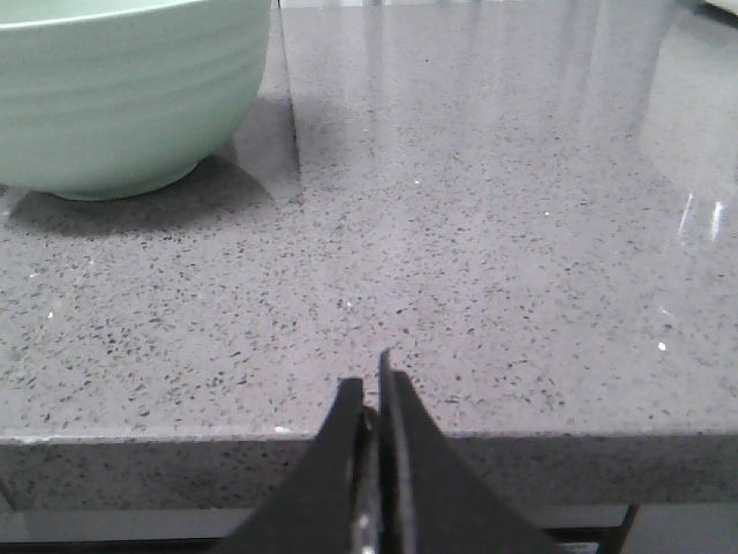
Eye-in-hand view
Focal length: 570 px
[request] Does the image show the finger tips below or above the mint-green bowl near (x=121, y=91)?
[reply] In the image, the finger tips are below the mint-green bowl near (x=121, y=91).
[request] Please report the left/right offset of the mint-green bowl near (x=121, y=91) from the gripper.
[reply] About 10.0 cm to the left.
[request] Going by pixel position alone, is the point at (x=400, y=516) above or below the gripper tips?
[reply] The point at (x=400, y=516) appears below the gripper tips in the picture.
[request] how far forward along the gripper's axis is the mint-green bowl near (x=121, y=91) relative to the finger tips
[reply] Roughly 13.7 cm ahead of the tips.
